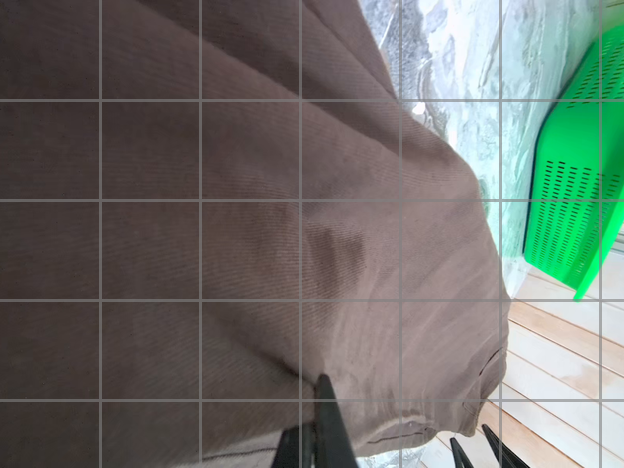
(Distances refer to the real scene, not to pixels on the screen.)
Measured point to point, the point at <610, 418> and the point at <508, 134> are 62.0cm apart.
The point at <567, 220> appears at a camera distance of 35.9cm.
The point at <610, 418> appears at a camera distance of 50.2cm.
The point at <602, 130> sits 27.5cm from the camera.
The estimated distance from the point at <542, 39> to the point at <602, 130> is 11.3cm.
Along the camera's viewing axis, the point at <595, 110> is 28.5cm out.
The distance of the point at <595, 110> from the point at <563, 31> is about 8.4cm.
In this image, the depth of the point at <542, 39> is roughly 25.0cm.
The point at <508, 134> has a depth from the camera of 27.1cm.
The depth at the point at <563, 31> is 27.5cm.
